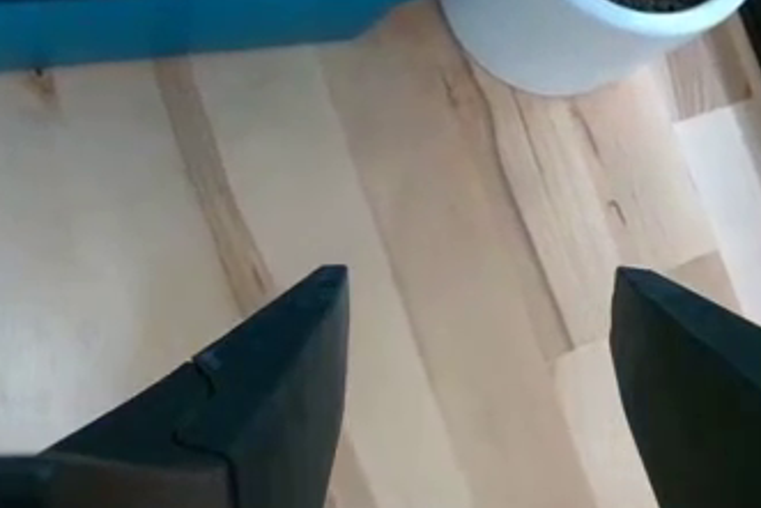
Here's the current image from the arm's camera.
Does the end effector need a leftward or rightward shift to align with the white plant pot at (557, 40)? Reply in plain English.
Answer: Relative to the end effector, the white plant pot at (557, 40) falls on the right.
If the end effector travels 0.27 meters straight along where it's pointed, does it stop short of the white plant pot at (557, 40)? Write 1 for yes and 0 for no.
Answer: 0
